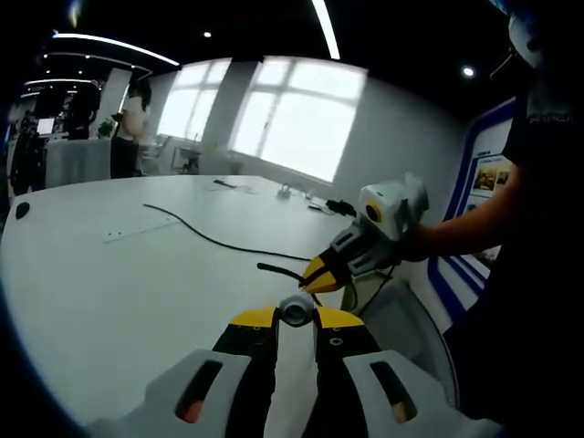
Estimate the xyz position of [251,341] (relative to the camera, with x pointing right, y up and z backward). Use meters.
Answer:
(-0.019, -0.052, -0.070)

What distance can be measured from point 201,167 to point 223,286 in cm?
142.3

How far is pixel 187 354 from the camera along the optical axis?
206mm

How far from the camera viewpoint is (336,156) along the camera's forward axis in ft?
7.991

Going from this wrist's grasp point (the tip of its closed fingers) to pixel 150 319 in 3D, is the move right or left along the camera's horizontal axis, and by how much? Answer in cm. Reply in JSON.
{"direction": "left", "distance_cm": 24.9}

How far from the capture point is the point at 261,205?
1096mm

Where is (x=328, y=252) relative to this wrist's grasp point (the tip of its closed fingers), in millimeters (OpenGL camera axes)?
(42, 16, -147)

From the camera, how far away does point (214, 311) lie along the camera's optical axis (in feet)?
1.030

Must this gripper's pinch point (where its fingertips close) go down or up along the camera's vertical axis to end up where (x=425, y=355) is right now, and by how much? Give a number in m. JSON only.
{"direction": "down", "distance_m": 0.133}

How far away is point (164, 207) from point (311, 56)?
3.038 metres

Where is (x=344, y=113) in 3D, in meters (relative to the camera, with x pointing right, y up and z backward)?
(0.658, 1.459, -2.269)

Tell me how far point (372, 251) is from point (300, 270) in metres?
0.366

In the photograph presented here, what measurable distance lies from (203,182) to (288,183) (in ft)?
4.950

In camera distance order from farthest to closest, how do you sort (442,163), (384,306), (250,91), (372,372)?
(250,91) > (442,163) > (384,306) > (372,372)

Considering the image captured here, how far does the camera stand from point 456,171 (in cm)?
182.7

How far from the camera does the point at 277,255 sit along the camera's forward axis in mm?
614

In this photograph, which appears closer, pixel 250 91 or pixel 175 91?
pixel 250 91

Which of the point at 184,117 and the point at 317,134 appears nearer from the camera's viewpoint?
the point at 317,134

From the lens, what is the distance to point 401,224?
19.8cm

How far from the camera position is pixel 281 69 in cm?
241.0

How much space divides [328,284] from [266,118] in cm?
297.1

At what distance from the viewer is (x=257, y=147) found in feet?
9.119

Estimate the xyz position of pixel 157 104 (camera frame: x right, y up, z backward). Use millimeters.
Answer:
(-3522, 2979, -3290)

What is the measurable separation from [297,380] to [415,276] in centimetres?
256.6

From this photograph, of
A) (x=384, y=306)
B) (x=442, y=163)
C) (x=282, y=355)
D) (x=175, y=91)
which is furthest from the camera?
(x=175, y=91)

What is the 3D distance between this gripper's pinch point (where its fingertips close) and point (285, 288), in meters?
0.364
